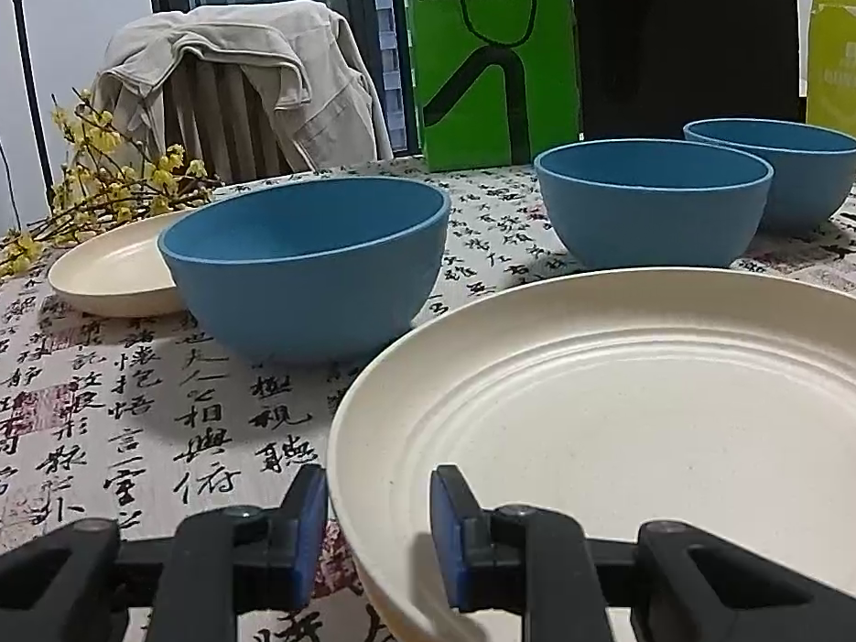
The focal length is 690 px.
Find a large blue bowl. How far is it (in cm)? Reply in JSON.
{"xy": [305, 269], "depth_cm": 28.7}
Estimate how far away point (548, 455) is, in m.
0.193
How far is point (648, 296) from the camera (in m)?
0.243
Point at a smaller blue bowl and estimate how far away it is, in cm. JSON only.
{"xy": [813, 162], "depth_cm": 40.1}
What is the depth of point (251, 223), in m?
0.411
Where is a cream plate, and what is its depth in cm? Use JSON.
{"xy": [701, 397], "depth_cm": 20.6}
